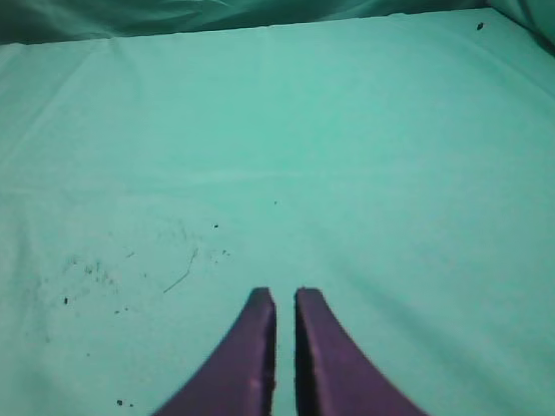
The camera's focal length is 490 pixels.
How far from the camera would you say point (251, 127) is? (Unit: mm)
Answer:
454 millimeters
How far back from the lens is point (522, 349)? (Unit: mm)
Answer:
253 millimeters
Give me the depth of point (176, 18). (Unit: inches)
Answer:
27.1 inches
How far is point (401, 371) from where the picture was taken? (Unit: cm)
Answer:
25.1 centimeters
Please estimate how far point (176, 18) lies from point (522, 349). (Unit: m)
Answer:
0.612 meters
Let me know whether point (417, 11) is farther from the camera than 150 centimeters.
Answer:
no
